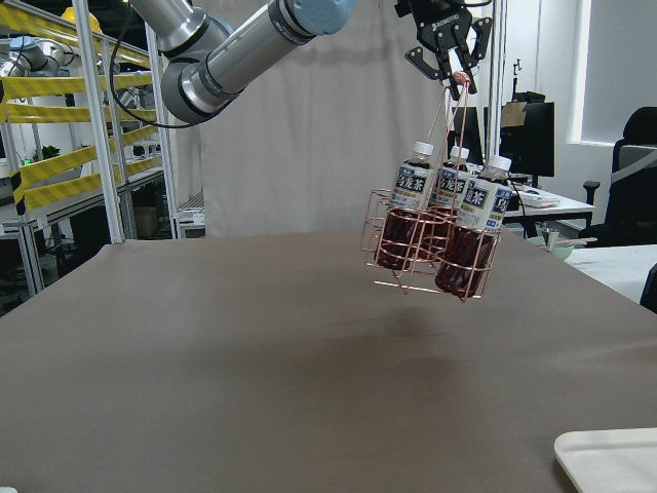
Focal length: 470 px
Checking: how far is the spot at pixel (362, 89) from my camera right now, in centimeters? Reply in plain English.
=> The estimated depth of the spot at pixel (362, 89) from the camera is 189.6 centimeters.
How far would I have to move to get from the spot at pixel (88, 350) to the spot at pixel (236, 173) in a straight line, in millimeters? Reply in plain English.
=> Taking depth into account, the spot at pixel (88, 350) and the spot at pixel (236, 173) are 1222 millimeters apart.
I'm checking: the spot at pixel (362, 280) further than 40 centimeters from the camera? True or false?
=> True.
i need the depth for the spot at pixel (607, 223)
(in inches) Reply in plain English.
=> The range from the camera to the spot at pixel (607, 223) is 118.7 inches.
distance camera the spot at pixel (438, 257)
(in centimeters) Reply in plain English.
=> From the viewpoint of this photo, the spot at pixel (438, 257) is 69.4 centimeters away.
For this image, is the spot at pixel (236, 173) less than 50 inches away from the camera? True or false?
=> False.
